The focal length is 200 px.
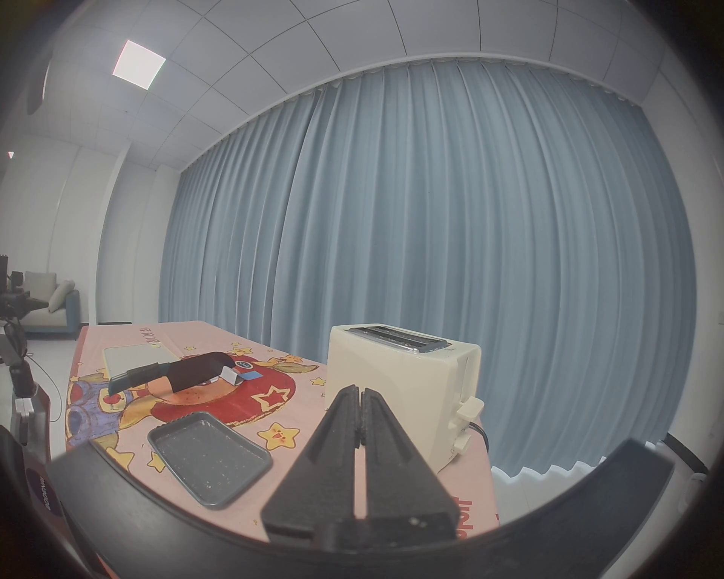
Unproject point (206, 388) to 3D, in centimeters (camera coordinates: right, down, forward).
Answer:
(-31.2, 19.7, 30.0)

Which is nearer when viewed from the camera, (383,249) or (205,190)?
(383,249)

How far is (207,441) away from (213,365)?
0.20 meters

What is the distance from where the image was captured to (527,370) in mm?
730

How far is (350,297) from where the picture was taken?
1.03 m

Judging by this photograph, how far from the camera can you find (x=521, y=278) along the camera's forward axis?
0.75m

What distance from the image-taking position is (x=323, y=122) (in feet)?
4.10

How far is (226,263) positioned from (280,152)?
41.97 inches

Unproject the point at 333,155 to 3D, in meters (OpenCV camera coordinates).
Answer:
(-0.195, -0.912, 1.166)

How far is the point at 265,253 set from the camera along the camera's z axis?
129.7 centimetres

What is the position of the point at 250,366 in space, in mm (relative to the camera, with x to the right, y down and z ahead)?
(-295, 203, 455)

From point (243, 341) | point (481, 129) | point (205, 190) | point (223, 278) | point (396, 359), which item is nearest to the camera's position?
point (396, 359)

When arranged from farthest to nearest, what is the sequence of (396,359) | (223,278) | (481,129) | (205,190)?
(205,190), (223,278), (481,129), (396,359)

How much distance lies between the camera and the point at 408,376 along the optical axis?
19.6 cm

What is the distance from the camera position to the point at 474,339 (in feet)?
2.65

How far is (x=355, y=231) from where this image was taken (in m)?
1.04

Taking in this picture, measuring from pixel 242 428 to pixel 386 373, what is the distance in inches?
9.24

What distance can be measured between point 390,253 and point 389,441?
94.0 cm

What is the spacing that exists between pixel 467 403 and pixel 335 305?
88.7 cm

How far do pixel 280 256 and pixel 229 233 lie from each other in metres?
0.78

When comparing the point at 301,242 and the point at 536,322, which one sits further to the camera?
the point at 301,242

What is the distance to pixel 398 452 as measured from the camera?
0.05 m

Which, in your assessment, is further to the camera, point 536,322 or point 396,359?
point 536,322
